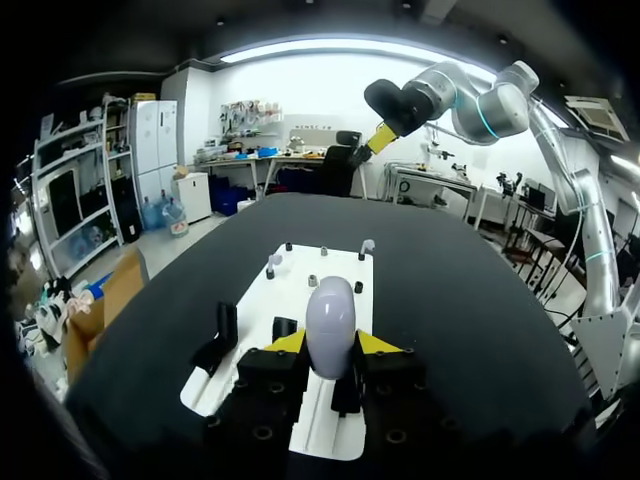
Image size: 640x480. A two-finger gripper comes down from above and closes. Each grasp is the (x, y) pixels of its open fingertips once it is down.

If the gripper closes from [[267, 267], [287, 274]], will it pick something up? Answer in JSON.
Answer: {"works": true}

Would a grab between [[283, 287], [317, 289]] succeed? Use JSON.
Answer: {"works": false, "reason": "misses"}

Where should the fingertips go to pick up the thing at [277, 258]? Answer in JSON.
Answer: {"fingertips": [[259, 271], [289, 274]]}

